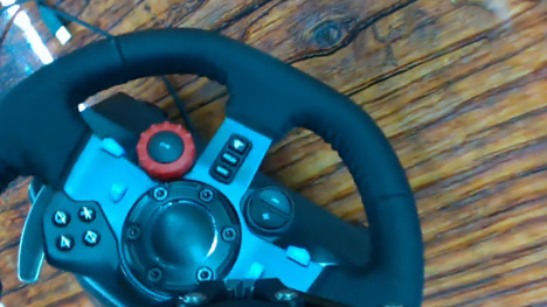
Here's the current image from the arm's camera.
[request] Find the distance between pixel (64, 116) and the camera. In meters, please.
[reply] 0.319 meters or so.
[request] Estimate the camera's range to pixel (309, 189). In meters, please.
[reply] 0.457 meters, roughly.
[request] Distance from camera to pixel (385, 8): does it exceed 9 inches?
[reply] Yes
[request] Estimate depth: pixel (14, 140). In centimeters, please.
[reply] Roughly 30.5 centimeters.
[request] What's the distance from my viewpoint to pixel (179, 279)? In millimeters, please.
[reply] Approximately 302 millimeters.
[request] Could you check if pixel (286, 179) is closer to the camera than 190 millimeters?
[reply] No
